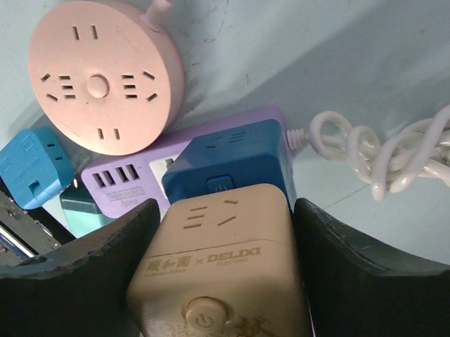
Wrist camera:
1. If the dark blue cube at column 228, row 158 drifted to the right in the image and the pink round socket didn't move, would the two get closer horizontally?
No
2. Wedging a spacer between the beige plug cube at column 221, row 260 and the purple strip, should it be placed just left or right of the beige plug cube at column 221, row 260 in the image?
Left
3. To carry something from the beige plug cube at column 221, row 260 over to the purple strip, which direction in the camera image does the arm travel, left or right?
Left
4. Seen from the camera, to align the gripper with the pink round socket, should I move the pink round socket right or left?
Right
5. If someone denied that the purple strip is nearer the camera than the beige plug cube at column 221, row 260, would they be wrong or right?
Right
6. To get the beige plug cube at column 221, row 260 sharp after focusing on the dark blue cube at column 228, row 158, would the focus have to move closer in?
Yes
